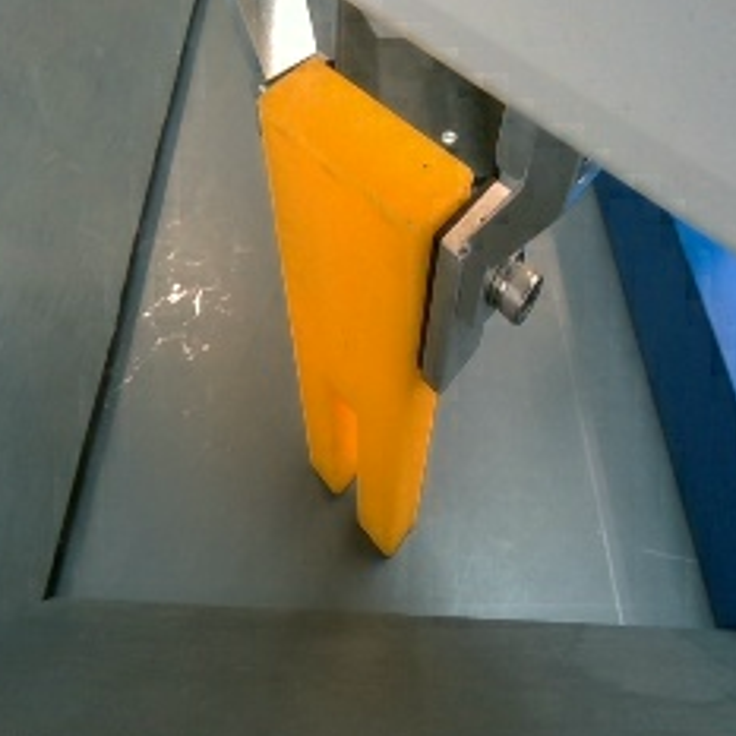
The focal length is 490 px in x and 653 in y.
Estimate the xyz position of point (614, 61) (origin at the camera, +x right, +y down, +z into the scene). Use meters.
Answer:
(0.031, -0.029, 0.064)

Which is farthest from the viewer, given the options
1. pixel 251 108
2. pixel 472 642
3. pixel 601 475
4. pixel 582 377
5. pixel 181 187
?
pixel 251 108

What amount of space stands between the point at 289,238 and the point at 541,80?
0.290 ft

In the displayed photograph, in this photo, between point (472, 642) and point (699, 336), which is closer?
point (472, 642)

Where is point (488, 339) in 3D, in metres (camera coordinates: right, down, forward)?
(0.066, -0.012, 0.277)

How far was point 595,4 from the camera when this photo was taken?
64mm

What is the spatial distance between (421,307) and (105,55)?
0.296 m

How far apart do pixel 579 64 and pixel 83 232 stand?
271 millimetres

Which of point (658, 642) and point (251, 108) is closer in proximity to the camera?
point (658, 642)

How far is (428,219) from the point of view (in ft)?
0.353

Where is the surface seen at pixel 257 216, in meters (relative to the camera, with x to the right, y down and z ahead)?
(-0.071, -0.072, 0.312)

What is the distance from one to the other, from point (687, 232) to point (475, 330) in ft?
0.594

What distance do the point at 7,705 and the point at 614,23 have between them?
0.196 meters

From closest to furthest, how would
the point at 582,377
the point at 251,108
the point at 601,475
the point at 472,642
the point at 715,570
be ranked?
1. the point at 472,642
2. the point at 715,570
3. the point at 601,475
4. the point at 582,377
5. the point at 251,108

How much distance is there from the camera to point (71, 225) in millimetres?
260

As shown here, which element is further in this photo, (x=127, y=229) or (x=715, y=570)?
(x=127, y=229)

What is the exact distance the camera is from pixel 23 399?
0.218 m

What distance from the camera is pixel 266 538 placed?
22.8 centimetres

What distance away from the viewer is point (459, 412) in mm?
257

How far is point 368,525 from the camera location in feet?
0.732

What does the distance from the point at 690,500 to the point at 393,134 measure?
20.6 cm

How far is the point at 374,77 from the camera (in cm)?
35.7

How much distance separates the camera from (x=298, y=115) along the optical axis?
0.120 meters
